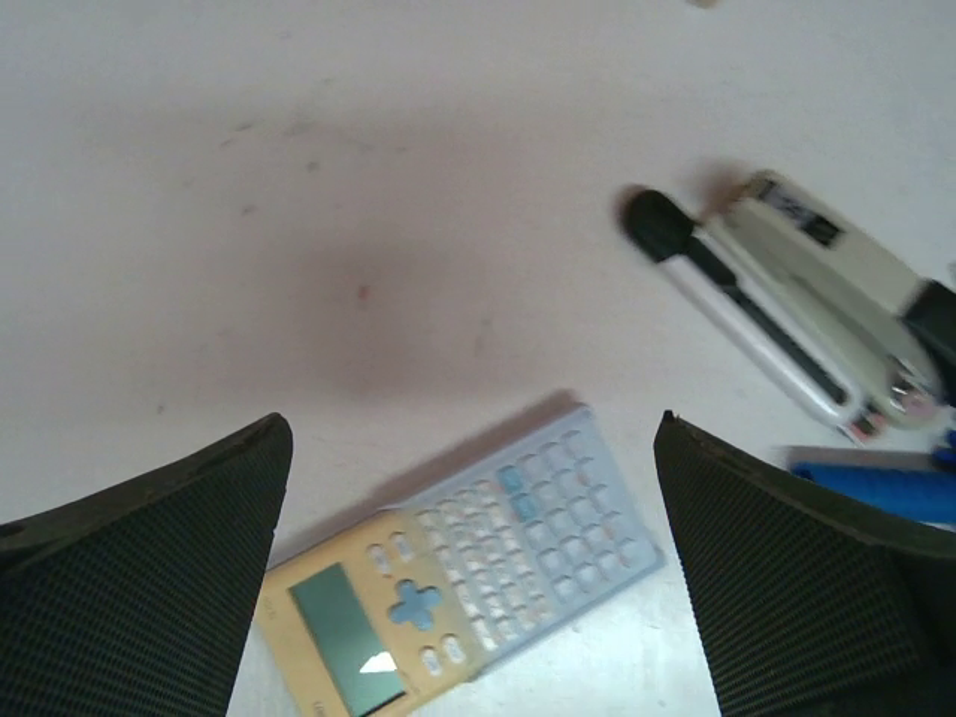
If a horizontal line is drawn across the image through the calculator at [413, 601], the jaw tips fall above it.
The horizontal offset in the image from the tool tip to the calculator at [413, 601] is 25 mm to the left.
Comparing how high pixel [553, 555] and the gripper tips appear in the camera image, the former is lower.
